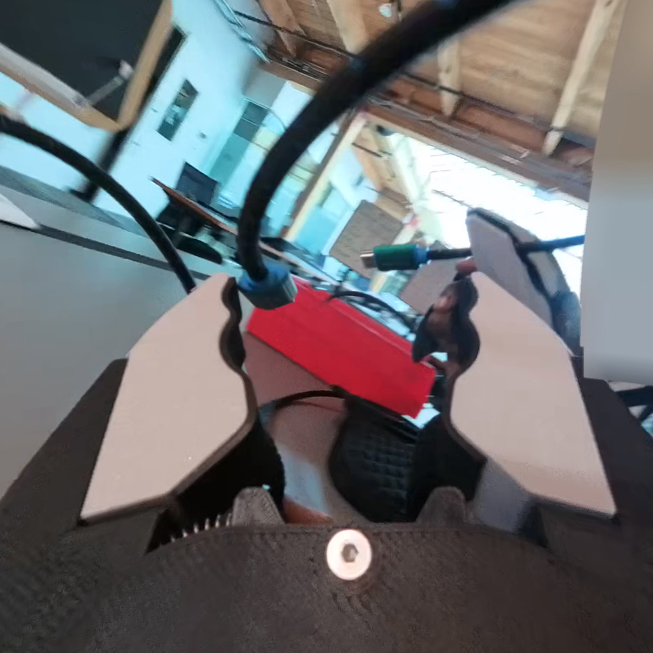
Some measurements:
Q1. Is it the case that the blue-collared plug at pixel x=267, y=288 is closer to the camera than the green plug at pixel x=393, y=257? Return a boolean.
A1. true

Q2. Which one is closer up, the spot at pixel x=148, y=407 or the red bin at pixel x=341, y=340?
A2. the spot at pixel x=148, y=407

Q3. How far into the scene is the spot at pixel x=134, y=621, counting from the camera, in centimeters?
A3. 4.8 cm

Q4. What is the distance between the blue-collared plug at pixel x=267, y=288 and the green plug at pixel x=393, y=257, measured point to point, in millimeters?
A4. 111 mm

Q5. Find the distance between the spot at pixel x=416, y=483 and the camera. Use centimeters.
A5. 29.4 cm

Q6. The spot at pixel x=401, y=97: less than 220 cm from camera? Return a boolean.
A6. false

